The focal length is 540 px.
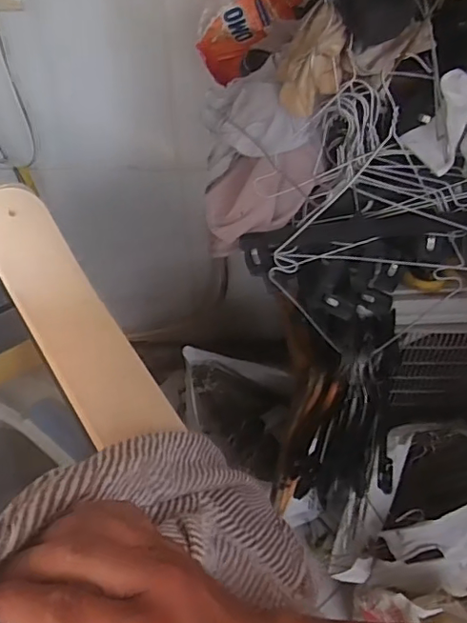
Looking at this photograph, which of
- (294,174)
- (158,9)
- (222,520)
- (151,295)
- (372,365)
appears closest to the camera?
(222,520)

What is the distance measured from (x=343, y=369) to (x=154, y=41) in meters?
0.685

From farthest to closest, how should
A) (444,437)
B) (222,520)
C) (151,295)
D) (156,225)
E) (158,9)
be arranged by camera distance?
1. (151,295)
2. (156,225)
3. (444,437)
4. (158,9)
5. (222,520)

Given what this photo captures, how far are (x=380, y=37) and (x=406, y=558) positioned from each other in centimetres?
91.4

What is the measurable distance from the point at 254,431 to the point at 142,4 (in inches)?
34.23

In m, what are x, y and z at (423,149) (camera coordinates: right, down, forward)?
(0.214, -0.184, 0.604)

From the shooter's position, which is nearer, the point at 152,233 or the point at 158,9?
the point at 158,9

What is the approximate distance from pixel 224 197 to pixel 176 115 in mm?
487

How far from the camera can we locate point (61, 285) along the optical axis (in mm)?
587

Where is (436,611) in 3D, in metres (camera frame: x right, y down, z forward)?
(0.353, 0.519, 0.965)

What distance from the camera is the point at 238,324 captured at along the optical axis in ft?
4.690

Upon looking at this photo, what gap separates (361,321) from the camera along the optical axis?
954 mm

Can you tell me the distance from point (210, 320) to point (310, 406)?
2.149ft

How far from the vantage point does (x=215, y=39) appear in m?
0.798

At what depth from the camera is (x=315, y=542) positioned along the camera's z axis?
128.3 centimetres

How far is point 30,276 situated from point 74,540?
38.8 centimetres

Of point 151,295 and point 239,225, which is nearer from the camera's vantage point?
point 239,225

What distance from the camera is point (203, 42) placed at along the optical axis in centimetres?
80.6

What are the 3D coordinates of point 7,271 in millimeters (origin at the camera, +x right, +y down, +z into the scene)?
(-241, -44, 577)

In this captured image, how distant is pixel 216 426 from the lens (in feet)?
4.087

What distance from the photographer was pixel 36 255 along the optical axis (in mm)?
587

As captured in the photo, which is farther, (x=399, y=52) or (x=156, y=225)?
(x=156, y=225)

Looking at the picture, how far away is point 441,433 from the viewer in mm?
1085
